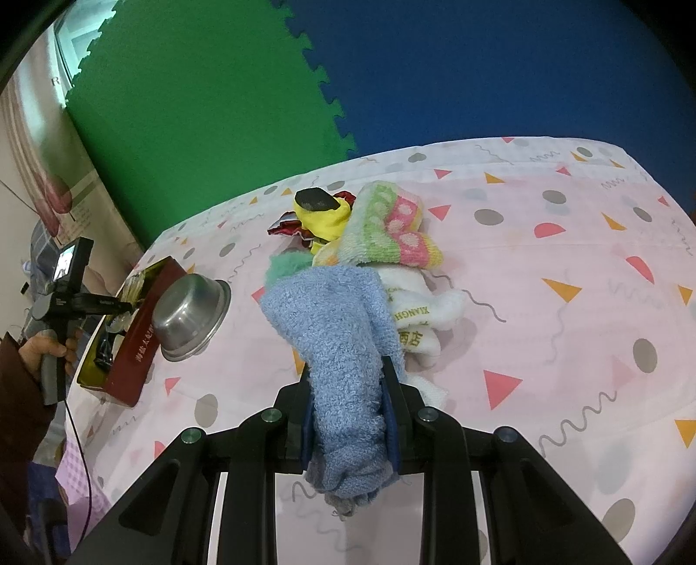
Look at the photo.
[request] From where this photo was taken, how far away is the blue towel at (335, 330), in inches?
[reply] approximately 4.2 inches
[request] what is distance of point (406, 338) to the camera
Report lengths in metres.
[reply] approximately 0.150 metres
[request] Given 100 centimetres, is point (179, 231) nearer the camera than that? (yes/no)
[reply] yes
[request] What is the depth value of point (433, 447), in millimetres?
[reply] approximately 63 millimetres
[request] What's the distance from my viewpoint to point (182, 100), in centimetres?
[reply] approximately 39.3 centimetres
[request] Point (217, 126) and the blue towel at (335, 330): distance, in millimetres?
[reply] approximately 576 millimetres
